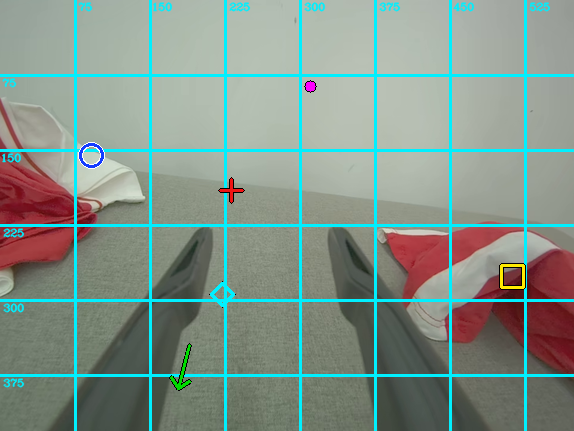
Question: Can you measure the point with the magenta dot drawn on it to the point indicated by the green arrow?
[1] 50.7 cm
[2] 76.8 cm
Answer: [1]

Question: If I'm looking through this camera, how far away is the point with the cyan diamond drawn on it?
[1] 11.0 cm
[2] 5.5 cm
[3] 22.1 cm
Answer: [3]

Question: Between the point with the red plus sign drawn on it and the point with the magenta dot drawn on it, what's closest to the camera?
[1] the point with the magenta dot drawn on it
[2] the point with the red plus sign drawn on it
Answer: [2]

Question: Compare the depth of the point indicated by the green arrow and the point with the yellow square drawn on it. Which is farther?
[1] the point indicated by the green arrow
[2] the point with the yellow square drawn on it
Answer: [2]

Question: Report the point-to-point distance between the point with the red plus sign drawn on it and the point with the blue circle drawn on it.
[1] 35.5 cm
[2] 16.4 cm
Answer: [2]

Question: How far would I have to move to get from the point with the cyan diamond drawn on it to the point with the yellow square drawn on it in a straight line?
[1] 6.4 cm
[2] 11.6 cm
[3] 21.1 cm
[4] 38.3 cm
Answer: [3]

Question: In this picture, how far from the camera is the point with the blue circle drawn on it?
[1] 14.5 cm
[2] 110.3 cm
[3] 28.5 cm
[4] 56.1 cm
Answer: [3]

